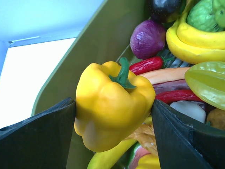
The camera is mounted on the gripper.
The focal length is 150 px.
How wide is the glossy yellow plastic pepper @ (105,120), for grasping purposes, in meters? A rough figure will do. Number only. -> 0.08
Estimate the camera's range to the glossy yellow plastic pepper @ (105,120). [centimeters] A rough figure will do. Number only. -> 11
